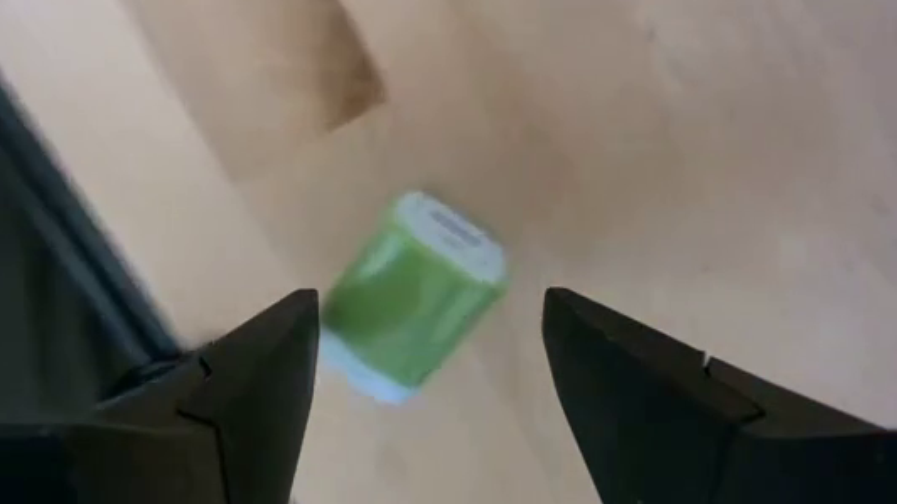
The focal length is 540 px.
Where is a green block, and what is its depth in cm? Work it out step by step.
Pixel: (420, 284)
Endpoints: (350, 380), (468, 220)
Apparent size = √((468 − 350)² + (380 − 220)²) = 199 px
Real size ≈ 4.2 cm
Distance = focal length × real size ÷ apparent size = 540 × 4.2 ÷ 199 = 11.4 cm
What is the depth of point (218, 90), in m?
0.12
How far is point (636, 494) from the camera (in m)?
0.07
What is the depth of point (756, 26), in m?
0.10
